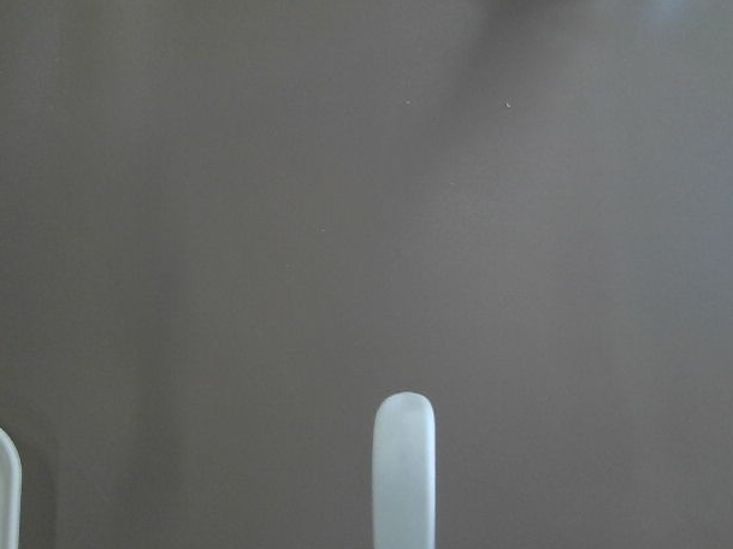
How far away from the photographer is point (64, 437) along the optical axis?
28.1cm

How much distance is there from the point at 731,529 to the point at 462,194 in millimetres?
267

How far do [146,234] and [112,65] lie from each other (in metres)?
0.11

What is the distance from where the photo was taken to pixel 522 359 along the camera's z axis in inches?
13.57

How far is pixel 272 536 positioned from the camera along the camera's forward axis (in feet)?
0.95

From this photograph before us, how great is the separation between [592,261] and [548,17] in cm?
19.2

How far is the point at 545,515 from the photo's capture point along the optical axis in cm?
32.1

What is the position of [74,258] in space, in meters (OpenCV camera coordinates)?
(-0.160, -0.009, 0.306)

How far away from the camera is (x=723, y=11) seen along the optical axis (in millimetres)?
467

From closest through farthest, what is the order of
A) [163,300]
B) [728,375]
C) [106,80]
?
[163,300]
[106,80]
[728,375]

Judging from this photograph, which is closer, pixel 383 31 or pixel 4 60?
pixel 4 60

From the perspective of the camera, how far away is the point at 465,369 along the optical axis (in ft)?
1.10

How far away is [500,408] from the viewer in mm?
333

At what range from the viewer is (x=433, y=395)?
0.33 m

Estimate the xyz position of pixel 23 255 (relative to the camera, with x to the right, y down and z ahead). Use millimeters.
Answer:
(-185, -10, 301)

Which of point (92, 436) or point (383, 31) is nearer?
point (92, 436)

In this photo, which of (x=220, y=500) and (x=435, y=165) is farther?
(x=435, y=165)

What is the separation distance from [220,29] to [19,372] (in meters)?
0.24

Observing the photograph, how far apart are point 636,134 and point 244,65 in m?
0.28

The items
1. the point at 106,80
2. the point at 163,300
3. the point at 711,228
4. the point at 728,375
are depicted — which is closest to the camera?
the point at 163,300

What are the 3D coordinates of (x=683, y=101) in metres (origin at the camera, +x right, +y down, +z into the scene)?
(0.242, -0.132, 0.430)

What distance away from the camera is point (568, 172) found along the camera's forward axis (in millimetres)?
390

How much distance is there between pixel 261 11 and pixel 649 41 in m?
0.30
